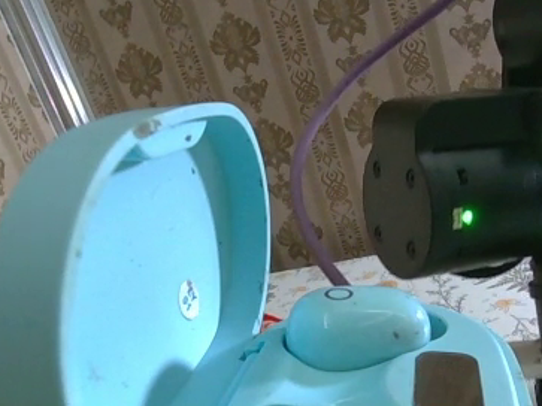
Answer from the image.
**Question:** Suppose the image is rotated so its left edge becomes the top edge. Would the lid be below or above the earbud at (342,329)?
**Answer:** above

**Question:** Numbering the items starting from the image's right edge, which gets number 1, the lid or the earbud at (342,329)?
**Answer:** the earbud

